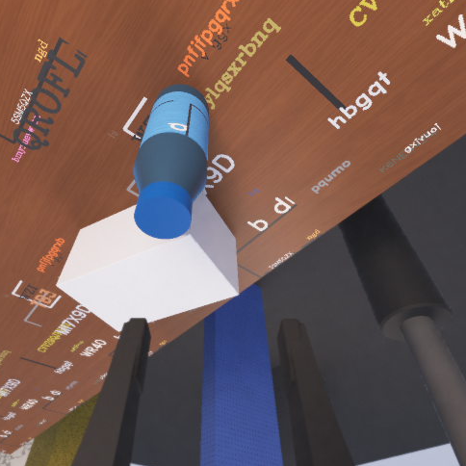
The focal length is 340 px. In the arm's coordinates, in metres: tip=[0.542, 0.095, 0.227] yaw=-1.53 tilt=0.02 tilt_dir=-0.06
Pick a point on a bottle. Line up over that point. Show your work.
Bottle: at (171, 162)
Spot straight below the gripper: (214, 98)
Error right in the picture ≈ -0.024 m
Error up in the picture ≈ 0.006 m, ignoring height (the point only appears below the landing spot because of the viewpoint)
Picture right, in the arm's axes = (cos(yaw), sin(yaw)) = (cos(-1.53), sin(-1.53)) = (0.041, -0.999)
Picture up, in the arm's axes = (-sin(yaw), cos(yaw)) = (0.999, 0.041)
Move = error right · picture right + error up · picture up = -0.024 · (0.041, -0.999) + 0.006 · (0.999, 0.041) = (0.005, 0.024) m
Target = tip + move = (0.542, 0.095) + (0.005, 0.024) = (0.547, 0.119) m
Distance to move = √(0.005² + 0.024²) = 0.025 m
Lined up before moving (within 0.02 m)? 0.025 ≥ 0.02, so no
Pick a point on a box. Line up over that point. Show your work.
Box: at (151, 267)
Spot straight below the gripper: (214, 98)
Error right in the picture ≈ -0.054 m
Error up in the picture ≈ -0.117 m
Picture right, in the arm's axes = (cos(yaw), sin(yaw)) = (cos(-1.53), sin(-1.53)) = (0.041, -0.999)
Picture up, in the arm's axes = (-sin(yaw), cos(yaw)) = (0.999, 0.041)
Move = error right · picture right + error up · picture up = -0.054 · (0.041, -0.999) + (-0.117) · (0.999, 0.041) = (-0.119, 0.049) m
Target = tip + move = (0.542, 0.095) + (-0.119, 0.049) = (0.423, 0.144) m
Distance to move = √((-0.119)² + 0.049²) = 0.129 m
Lined up before moving (within 0.02 m)? 0.129 ≥ 0.02, so no
